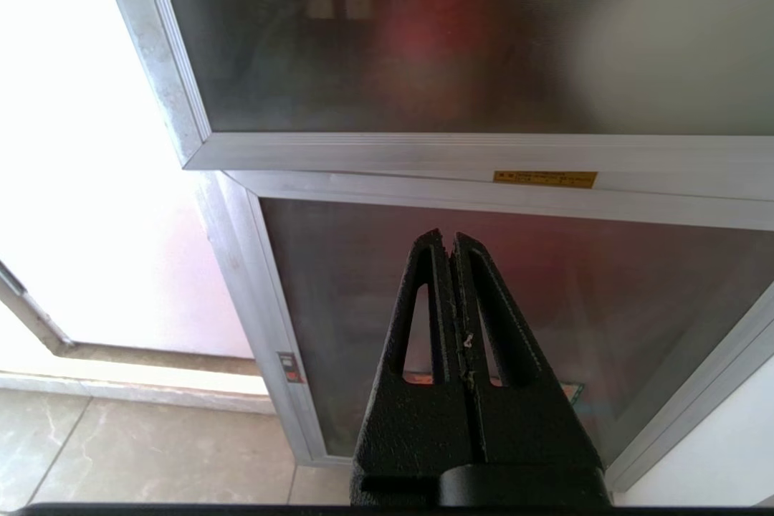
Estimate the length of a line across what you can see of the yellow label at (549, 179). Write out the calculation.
Real span ≈ 8.7 cm
Opposite edges: (493, 178), (595, 180)
Span in the image = √((595 - 493)² + (180 - 178)²) = 102 px
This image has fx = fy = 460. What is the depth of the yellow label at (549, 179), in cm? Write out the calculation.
Distance from the camera = focal length × real span / span in the image = 460 × 8.7 / 102 = 39.2 cm
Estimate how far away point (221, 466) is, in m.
1.12
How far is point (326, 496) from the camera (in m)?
1.08
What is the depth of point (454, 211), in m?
0.44
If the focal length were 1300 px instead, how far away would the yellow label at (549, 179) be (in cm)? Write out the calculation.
Distance from the camera = focal length × real span / span in the image = 1300 × 8.7 / 102 = 110.9 cm
